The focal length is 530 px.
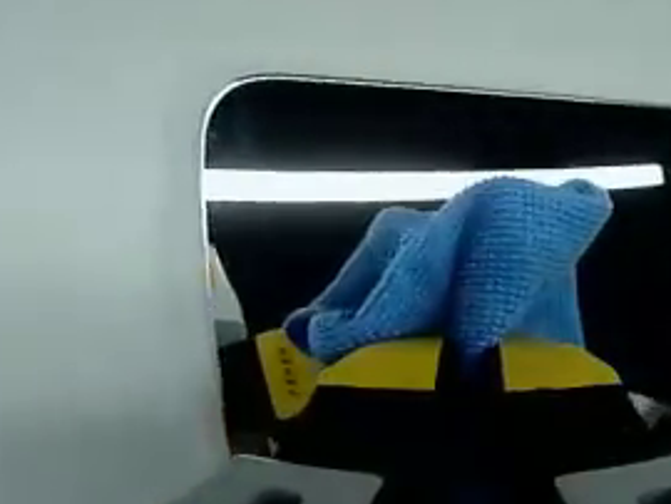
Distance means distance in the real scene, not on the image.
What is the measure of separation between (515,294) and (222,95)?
0.086 m

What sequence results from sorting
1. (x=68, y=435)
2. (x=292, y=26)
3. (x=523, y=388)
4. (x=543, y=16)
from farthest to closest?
(x=543, y=16) > (x=292, y=26) > (x=68, y=435) > (x=523, y=388)

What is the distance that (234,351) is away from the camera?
0.125 meters

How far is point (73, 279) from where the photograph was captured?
0.120 meters

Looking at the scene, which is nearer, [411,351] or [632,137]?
[411,351]

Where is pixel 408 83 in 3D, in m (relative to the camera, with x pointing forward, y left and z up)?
(0.144, -0.021, 0.048)

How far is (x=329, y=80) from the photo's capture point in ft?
0.452

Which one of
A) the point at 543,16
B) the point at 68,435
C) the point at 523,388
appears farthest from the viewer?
the point at 543,16

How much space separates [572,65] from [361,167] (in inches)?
3.73

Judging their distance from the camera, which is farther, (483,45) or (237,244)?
(483,45)

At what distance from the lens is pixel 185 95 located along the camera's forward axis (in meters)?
0.130

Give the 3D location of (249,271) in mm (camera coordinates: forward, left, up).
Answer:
(128, 21, -5)

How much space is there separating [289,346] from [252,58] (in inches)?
2.97

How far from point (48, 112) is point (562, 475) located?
0.134 metres

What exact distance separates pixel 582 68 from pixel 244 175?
12.9 cm

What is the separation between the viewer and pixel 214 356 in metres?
0.128

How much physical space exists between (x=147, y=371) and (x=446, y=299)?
0.074 metres

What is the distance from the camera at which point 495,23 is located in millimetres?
159

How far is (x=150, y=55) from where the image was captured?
12.7cm

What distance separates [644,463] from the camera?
0.205 feet

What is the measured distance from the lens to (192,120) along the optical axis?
5.11 inches

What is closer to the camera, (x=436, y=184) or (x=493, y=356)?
(x=493, y=356)

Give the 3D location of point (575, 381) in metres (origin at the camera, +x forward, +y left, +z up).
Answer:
(0.089, -0.042, -0.026)
